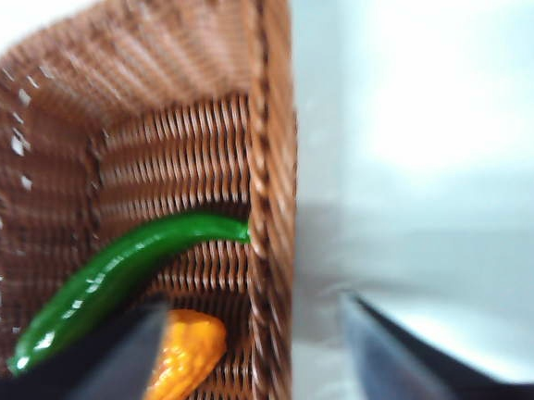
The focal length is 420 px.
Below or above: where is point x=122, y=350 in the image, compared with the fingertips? Point x=122, y=350 appears below the fingertips in the image.
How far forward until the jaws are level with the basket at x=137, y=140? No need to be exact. 14 cm from the fingertips.
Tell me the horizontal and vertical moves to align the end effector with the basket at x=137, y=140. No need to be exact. Roughly 7 cm to the left and 3 cm up.
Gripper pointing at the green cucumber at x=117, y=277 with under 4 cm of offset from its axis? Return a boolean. false
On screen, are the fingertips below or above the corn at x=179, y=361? The fingertips appear above the corn at x=179, y=361 in the picture.
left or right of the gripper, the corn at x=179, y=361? From what I can see, left.
